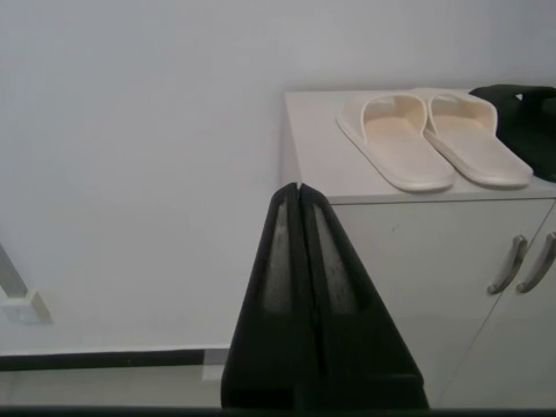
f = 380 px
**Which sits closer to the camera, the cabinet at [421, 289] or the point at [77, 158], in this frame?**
the cabinet at [421, 289]

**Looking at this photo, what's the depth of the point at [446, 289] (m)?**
0.403 m

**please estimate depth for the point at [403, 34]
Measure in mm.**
494 mm

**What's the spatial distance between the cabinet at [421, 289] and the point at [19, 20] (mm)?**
549 mm

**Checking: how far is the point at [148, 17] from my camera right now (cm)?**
45.1 cm

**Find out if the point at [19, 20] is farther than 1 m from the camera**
no

